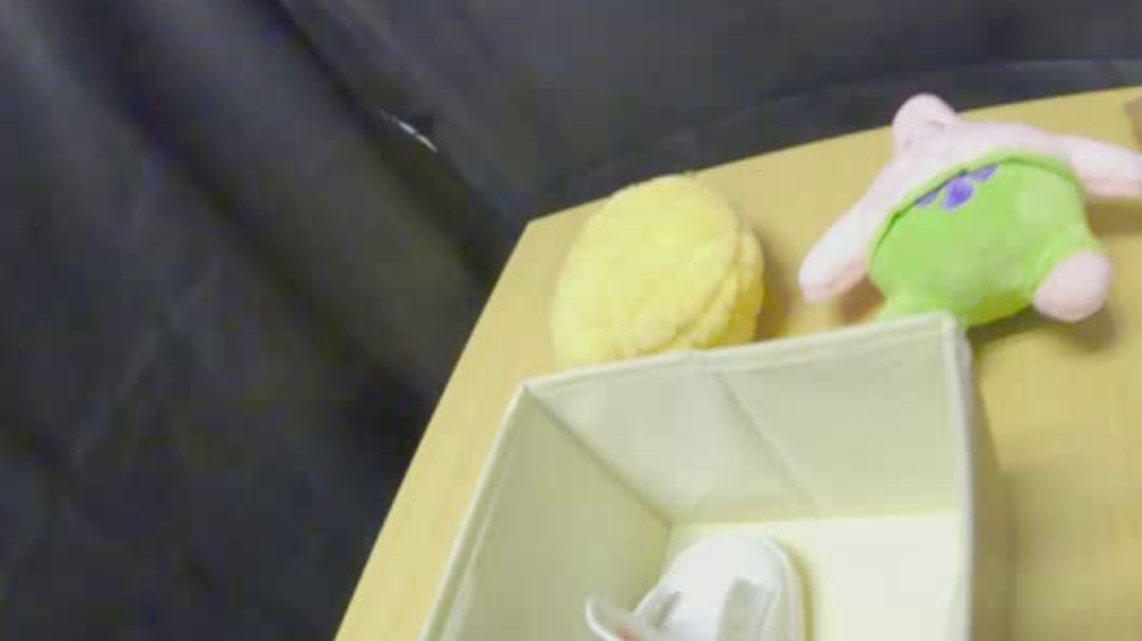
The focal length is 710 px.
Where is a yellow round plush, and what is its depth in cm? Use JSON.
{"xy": [657, 271], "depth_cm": 46.4}
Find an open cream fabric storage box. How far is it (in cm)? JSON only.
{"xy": [737, 438], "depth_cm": 30.9}
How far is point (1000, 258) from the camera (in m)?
0.321
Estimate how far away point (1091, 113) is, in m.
0.442
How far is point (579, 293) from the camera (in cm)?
49.7
